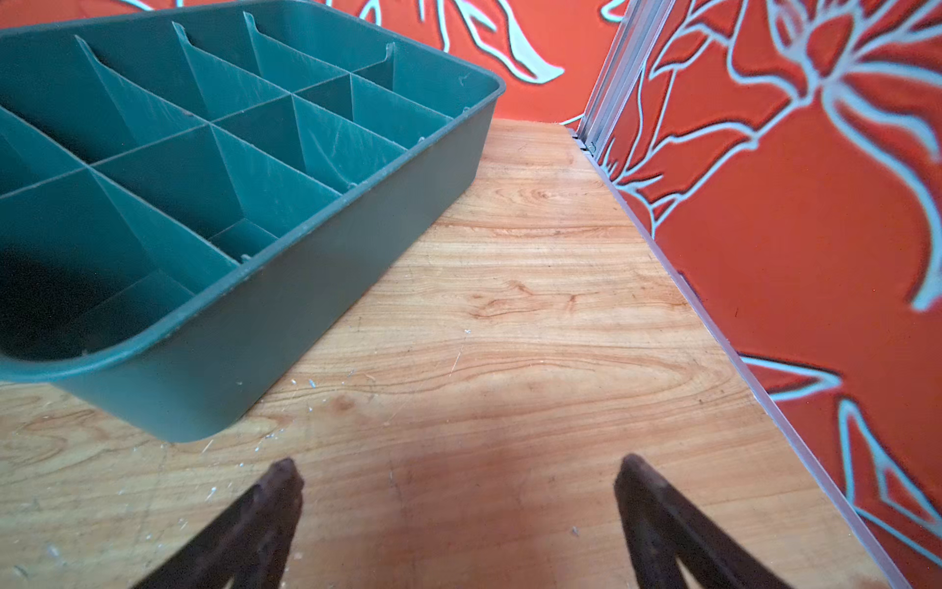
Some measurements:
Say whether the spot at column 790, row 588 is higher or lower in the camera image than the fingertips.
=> lower
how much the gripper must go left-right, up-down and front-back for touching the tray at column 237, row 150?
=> left by 5.0 in; up by 2.6 in; forward by 5.7 in
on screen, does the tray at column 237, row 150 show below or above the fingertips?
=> above
